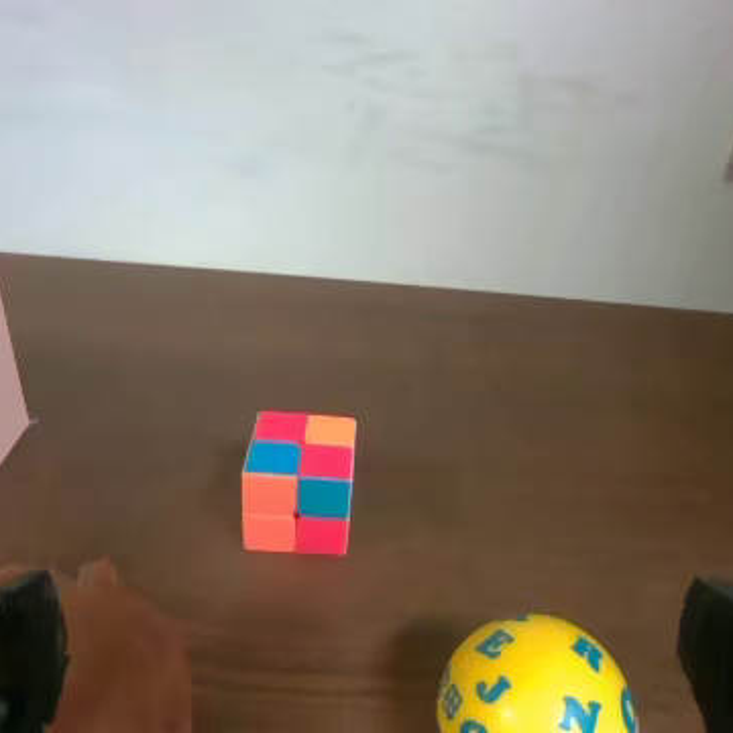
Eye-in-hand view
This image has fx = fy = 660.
Q: To line the hand up with the yellow letter ball, how far left or right, and how far up or down?
A) left: 4.8 cm and up: 10.4 cm B) right: 4.8 cm and up: 10.4 cm C) left: 4.8 cm and down: 10.4 cm D) right: 4.8 cm and down: 10.4 cm
A: D
Q: Would a 4 cm advance of the TCP along its approach vector fall short of the yellow letter ball?
A) Yes B) No
A: A
Q: If you want to line up with the colour cube, is it a left or a right move?
A) left B) right
A: A
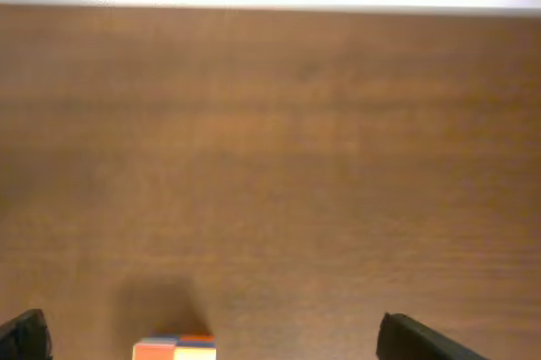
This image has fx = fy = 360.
Q: To line the hand up with the colour cube, how far left or right, and how far up or down?
A) left: 2.7 cm and up: 10.6 cm B) right: 2.7 cm and down: 10.6 cm C) right: 2.7 cm and up: 10.6 cm D) left: 2.7 cm and down: 10.6 cm
A: D
Q: Would a 20 cm advance of the TCP along its approach vector fall short of the colour cube?
A) No B) Yes
A: A
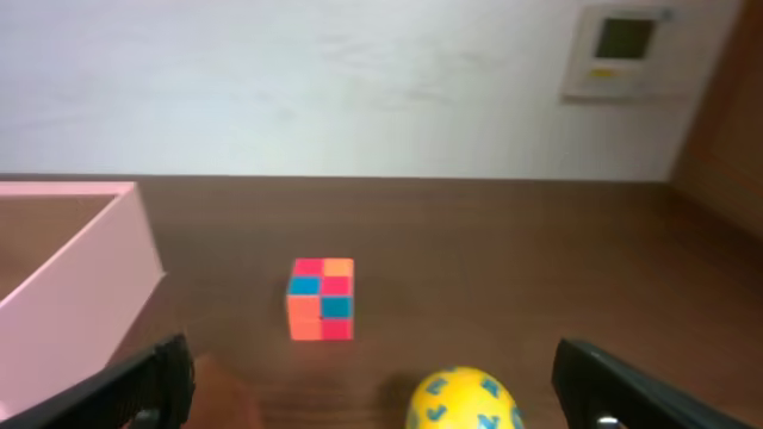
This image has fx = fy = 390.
Q: Would a 23 cm advance of the TCP along its approach vector fall short of the colour cube?
A) Yes B) No
A: B
